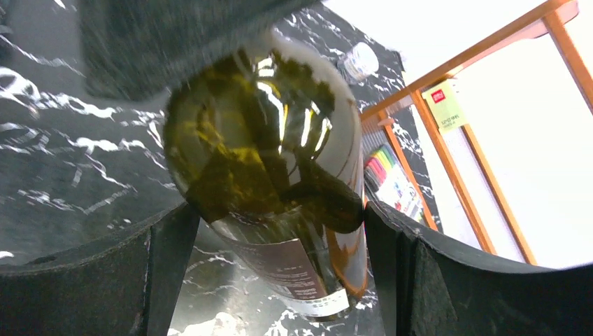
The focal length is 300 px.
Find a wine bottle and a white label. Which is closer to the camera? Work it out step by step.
Wine bottle: pixel (262, 129), depth ≈ 8.7 cm
White label: pixel (322, 307), depth ≈ 17.0 cm
Comparison: 8.7 < 17.0
Closer: wine bottle
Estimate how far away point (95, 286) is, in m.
0.070
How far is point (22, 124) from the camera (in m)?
0.235
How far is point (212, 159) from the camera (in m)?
0.092
